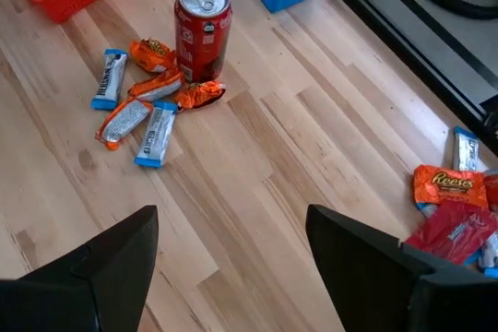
[INFO] sideways offset of the red-and-silver can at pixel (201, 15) from fingertips (meters; count left as positive): +0.02
[INFO] the red candy packet at pixel (456, 231) left-right relation to gripper: right
[INFO] required lateral move for the orange candy packet at pixel (152, 55): left
[INFO] remaining stroke from fingertips to the red candy packet at pixel (456, 231) (meters): 0.22
